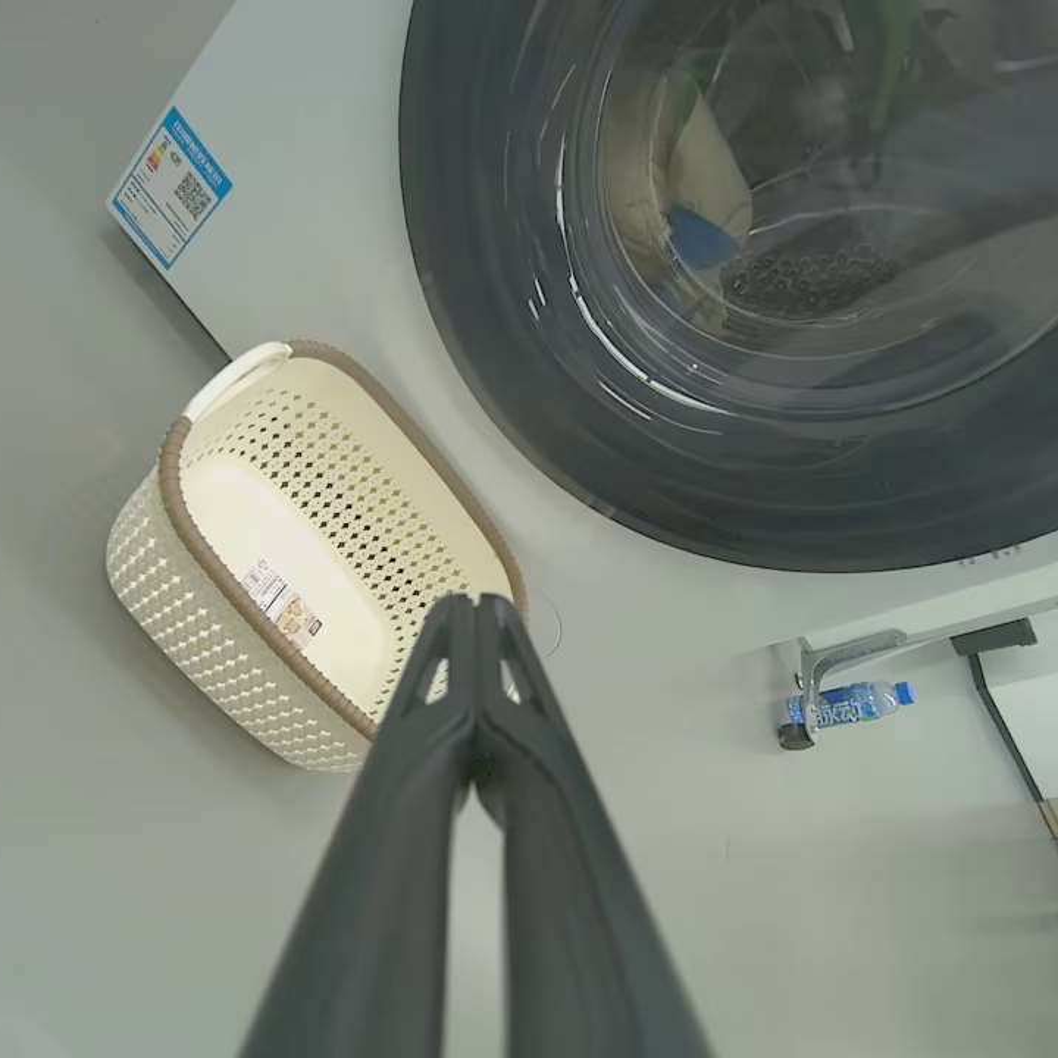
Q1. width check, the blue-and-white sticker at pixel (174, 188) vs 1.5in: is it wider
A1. Yes

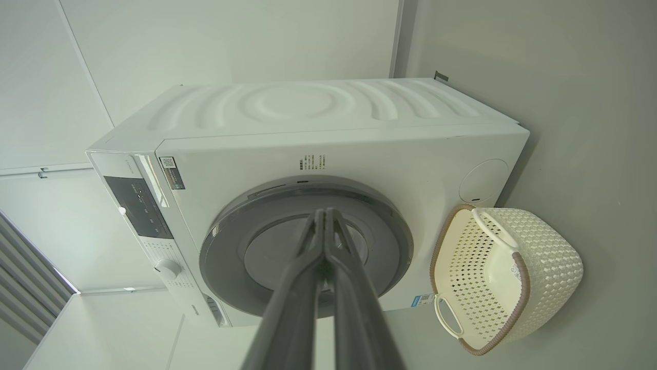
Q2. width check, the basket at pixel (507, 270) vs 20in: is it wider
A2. No

